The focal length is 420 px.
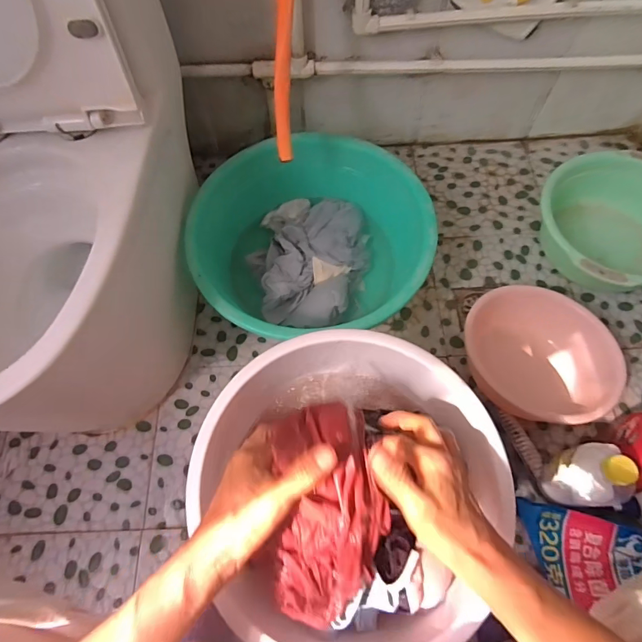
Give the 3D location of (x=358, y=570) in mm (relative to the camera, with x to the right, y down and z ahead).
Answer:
(33, 216, 380)

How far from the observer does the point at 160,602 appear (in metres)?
0.309

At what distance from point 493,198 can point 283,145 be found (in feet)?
1.734

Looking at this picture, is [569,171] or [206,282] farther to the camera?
[569,171]

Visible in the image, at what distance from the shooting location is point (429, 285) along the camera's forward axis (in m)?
0.912

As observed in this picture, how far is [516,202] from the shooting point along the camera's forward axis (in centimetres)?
98.2

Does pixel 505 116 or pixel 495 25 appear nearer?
pixel 495 25

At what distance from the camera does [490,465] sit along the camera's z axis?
450 mm

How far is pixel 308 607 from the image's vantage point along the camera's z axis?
0.394 meters

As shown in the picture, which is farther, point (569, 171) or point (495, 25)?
point (569, 171)

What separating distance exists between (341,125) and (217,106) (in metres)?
0.301

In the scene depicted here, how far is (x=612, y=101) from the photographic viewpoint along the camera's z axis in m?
0.923

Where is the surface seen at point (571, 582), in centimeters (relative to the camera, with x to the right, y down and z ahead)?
(35.1, 36.6, 61.7)

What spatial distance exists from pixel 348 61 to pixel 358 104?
6.54 inches

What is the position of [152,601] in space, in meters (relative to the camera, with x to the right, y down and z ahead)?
(-0.120, 0.199, 0.309)

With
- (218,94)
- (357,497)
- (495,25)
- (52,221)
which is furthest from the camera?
(218,94)

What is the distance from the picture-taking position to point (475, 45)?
2.722 ft

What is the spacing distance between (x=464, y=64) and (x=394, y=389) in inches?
28.18

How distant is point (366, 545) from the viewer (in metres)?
0.385

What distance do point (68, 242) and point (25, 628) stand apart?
1.891 ft

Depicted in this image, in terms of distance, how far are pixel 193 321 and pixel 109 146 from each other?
15.37 inches

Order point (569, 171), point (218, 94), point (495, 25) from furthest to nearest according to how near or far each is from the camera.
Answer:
1. point (218, 94)
2. point (569, 171)
3. point (495, 25)

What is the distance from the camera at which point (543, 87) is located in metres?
0.899
